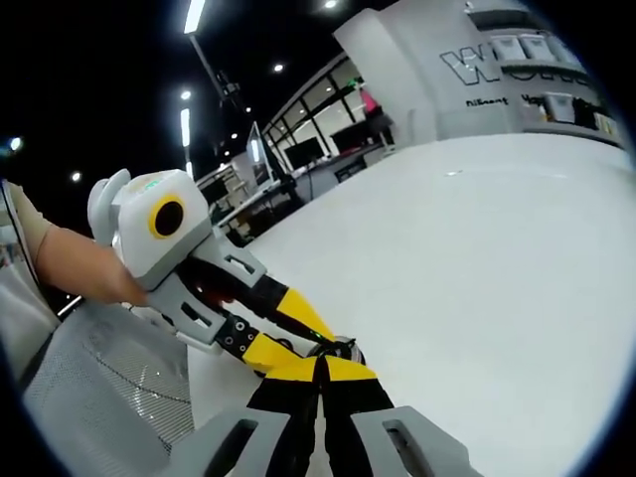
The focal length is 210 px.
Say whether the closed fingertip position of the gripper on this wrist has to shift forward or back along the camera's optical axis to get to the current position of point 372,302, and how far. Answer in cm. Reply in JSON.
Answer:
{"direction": "forward", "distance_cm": 5.9}

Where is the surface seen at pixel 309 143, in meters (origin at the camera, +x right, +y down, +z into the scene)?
(-0.138, -1.396, 2.448)

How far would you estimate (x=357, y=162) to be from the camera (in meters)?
2.017

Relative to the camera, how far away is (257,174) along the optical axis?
83.9 centimetres

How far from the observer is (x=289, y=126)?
12.861 ft

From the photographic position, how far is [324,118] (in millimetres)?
3319

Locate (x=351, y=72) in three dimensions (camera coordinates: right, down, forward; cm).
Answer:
(48.4, -281.9, 236.6)

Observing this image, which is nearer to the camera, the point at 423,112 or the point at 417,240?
the point at 417,240

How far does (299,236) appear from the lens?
43.6cm

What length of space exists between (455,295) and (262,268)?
153 millimetres

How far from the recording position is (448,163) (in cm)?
43.5

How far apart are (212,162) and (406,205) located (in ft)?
15.755

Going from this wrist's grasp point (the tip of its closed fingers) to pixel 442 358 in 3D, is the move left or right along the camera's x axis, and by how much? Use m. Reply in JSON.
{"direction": "right", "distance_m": 0.075}

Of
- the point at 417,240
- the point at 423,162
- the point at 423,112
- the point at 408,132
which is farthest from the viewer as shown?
the point at 408,132

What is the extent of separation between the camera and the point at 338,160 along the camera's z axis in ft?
6.490

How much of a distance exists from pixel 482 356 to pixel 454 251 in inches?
4.68

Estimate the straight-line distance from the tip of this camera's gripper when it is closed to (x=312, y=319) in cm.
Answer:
2.2

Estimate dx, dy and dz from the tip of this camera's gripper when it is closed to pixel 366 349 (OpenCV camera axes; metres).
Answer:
(0.030, 0.011, 0.018)

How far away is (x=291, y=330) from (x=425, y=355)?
3.80 inches

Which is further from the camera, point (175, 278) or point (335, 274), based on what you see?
point (335, 274)

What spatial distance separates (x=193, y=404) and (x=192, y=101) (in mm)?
3203

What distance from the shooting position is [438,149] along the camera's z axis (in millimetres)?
623

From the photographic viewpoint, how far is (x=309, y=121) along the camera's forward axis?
11.642 feet

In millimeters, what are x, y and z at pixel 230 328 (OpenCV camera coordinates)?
(-56, 48, 117)

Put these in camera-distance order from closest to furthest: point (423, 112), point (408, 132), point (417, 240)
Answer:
point (417, 240), point (423, 112), point (408, 132)

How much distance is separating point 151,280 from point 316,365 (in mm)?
111
